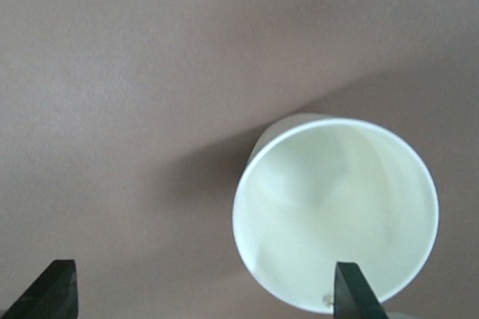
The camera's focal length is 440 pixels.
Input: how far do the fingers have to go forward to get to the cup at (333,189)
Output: In the gripper's forward direction, the gap from the tips to the cup at (333,189) measures 8.4 cm.
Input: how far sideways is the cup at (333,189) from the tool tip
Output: The sideways correction needed to align the end effector with the cup at (333,189) is 6.7 cm right.
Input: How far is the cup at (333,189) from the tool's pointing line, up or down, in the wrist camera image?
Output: In the gripper frame, the vertical correction needed to align with the cup at (333,189) is 1.6 cm up.
